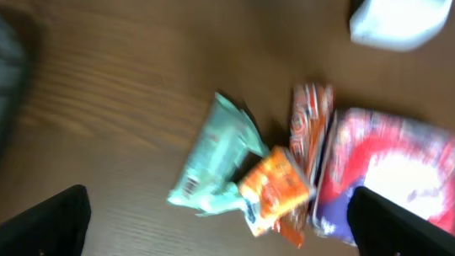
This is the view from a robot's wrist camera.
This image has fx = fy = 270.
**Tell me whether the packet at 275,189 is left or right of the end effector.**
Right!

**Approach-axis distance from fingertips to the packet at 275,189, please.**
Approximately 122 millimetres.

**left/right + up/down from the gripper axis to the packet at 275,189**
Right 56 millimetres and down 109 millimetres.

